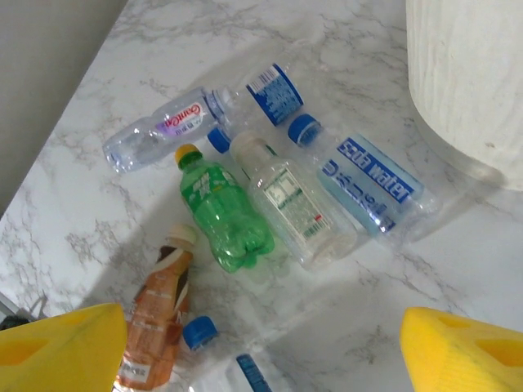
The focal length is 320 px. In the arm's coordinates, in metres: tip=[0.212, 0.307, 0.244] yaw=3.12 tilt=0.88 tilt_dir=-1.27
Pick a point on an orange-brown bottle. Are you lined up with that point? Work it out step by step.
Orange-brown bottle: pixel (155, 326)
Where the gripper would land if lowered vertically: (353, 328)
Error right in the picture ~ -0.175 m
Error up in the picture ~ 0.000 m
Picture right, in the arm's axes = (cos(yaw), sin(yaw)) = (cos(3.12), sin(3.12)) = (-1.000, 0.022)
Picture up, in the arm's axes = (-sin(yaw), cos(yaw)) = (-0.022, -1.000)
Move = error right * picture right + error up * picture up = -0.175 * (-1.000, 0.022) + 0.000 * (-0.022, -1.000) = (0.175, -0.004) m
Goal = tip + move = (0.212, 0.307) + (0.175, -0.004) = (0.387, 0.303) m
Length of the move = sqrt(0.175**2 + (-0.004)**2) = 0.175 m
Lined up (within 0.02 m)? 0.175 >= 0.02, so no
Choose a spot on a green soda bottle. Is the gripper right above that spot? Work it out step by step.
Green soda bottle: pixel (239, 234)
Where the gripper would land if lowered vertically: (353, 328)
Error right in the picture ~ -0.092 m
Error up in the picture ~ 0.082 m
Picture right, in the arm's axes = (cos(yaw), sin(yaw)) = (cos(3.12), sin(3.12)) = (-1.000, 0.022)
Picture up, in the arm's axes = (-sin(yaw), cos(yaw)) = (-0.022, -1.000)
Move = error right * picture right + error up * picture up = -0.092 * (-1.000, 0.022) + 0.082 * (-0.022, -1.000) = (0.090, -0.084) m
Goal = tip + move = (0.212, 0.307) + (0.090, -0.084) = (0.302, 0.223) m
Length of the move = sqrt(0.090**2 + (-0.084)**2) = 0.123 m
Lined up (within 0.02 m)? 0.123 >= 0.02, so no
